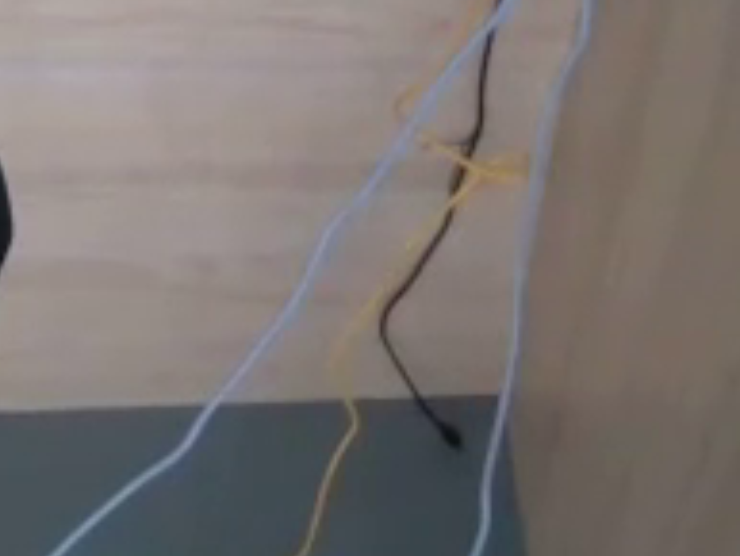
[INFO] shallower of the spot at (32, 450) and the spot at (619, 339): the spot at (619, 339)
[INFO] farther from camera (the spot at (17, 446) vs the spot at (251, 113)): the spot at (17, 446)
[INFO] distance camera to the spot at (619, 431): 84.0 cm
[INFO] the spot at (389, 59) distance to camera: 95.2 cm
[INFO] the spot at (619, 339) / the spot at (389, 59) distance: 27.5 cm
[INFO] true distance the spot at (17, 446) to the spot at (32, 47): 42.8 cm
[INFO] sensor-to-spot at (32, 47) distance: 93.2 cm
